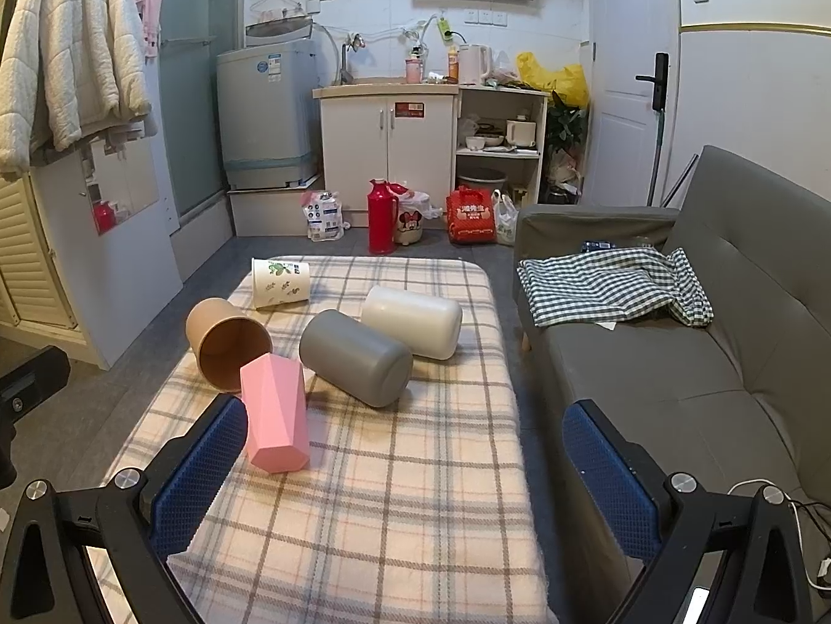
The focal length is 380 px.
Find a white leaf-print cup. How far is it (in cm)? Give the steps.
Position in the image: (279, 283)
Edges: (278, 260), (282, 304)
Apparent span = sqrt((282 - 278)^2 + (304 - 260)^2) = 44 px
True span ≈ 6.1 cm
Depth = focal length * true span / apparent span = 380 * 6.1 / 44 = 52.7 cm
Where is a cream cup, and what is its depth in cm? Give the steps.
Position in the image: (412, 321)
Edges: (360, 311), (460, 333)
Apparent span = sqrt((460 - 360)^2 + (333 - 311)^2) = 102 px
True span ≈ 11.1 cm
Depth = focal length * true span / apparent span = 380 * 11.1 / 102 = 41.4 cm
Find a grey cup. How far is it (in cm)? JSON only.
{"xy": [355, 358], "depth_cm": 34.9}
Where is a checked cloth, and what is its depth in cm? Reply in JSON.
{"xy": [617, 286], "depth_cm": 86.9}
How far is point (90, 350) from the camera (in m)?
1.02
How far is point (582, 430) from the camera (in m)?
0.09
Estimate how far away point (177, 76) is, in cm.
136.1
